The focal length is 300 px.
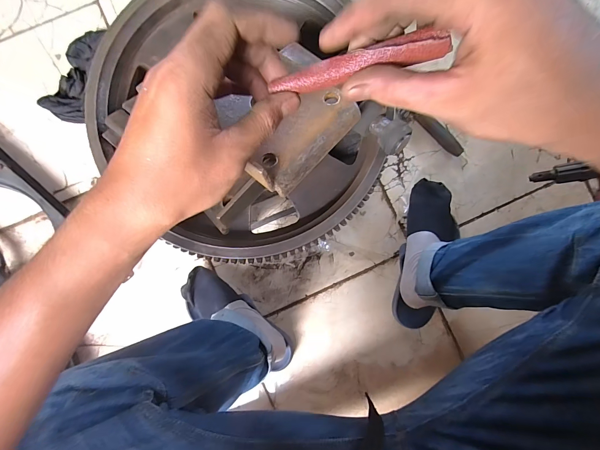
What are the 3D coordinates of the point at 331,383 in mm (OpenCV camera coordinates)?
(66, 335, 629)

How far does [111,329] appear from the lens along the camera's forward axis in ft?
2.143

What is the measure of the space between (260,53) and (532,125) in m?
0.148

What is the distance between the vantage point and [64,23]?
2.229ft

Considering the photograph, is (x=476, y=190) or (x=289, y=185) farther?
(x=476, y=190)

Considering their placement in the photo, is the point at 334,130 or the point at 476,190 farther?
the point at 476,190

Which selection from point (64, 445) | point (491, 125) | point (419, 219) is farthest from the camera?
point (419, 219)

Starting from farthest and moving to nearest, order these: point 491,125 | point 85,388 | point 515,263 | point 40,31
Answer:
point 40,31, point 515,263, point 85,388, point 491,125

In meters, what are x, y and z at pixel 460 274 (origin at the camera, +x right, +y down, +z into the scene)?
(0.242, 0.075, 0.448)

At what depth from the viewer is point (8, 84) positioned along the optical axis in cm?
66.6

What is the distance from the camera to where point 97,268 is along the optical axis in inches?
5.90

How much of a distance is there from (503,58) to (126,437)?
1.044 feet

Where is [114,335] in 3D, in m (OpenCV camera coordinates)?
(-0.409, 0.243, 0.655)

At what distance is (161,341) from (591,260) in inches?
17.84

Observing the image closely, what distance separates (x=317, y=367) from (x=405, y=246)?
31.2 centimetres

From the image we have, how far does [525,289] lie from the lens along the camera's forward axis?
1.127ft

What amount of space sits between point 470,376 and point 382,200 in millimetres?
380

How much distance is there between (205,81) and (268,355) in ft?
1.470

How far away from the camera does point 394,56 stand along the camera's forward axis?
15.8 cm

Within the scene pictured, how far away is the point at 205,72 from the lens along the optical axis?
14.3cm

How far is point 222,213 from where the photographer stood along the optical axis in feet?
0.868

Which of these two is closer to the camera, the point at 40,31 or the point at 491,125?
the point at 491,125

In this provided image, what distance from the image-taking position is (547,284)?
12.46 inches
